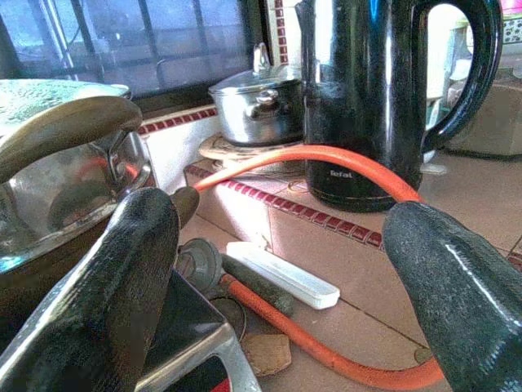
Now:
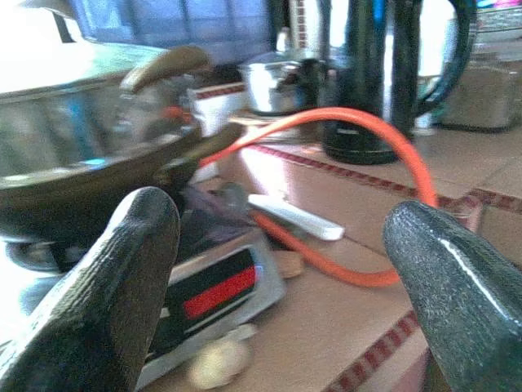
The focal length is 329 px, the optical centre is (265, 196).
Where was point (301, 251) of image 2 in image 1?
[289, 333]
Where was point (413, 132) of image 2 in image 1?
[423, 171]
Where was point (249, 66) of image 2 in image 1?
[222, 90]
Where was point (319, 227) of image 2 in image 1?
[310, 294]
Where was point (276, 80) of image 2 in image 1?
[253, 106]
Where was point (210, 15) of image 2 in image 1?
[178, 26]
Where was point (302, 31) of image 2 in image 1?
[282, 44]
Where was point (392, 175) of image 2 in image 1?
hidden
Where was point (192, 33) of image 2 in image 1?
[157, 48]
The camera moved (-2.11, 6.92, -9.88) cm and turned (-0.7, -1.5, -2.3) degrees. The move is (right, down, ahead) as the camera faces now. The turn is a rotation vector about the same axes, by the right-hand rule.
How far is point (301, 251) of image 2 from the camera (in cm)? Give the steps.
Same point in image 1: (289, 333)
Lens distortion: small
With the camera's turn undone = (289, 333) rotated by (0.7, 1.5, 2.3) degrees = (292, 330)
Shift in y = 330 − 251 = 79 px
Pixels from centre = 330 − 196 = 134 px
Depth = (focal length × move down − pixels from centre × move ahead) ÷ shift = (329 × 6.92 − 134 × (-9.88)) ÷ 79 = (2276.68 − (-1323.92)) ÷ 79 = 3600.6 ÷ 79 = 45.6 cm
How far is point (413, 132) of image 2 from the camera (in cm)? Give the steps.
Same point in image 1: (423, 171)
Lens distortion: small
With the camera's turn undone = (423, 171) rotated by (0.7, 1.5, 2.3) degrees = (435, 173)
Shift in y = 173 − 132 = 41 px
Pixels from centre = 173 − 196 = -23 px
Depth = (focal length × move down − pixels from centre × move ahead) ÷ shift = (329 × 6.92 − (-23) × (-9.88)) ÷ 41 = (2276.68 − 227.24) ÷ 41 = 2049.44 ÷ 41 = 50.0 cm
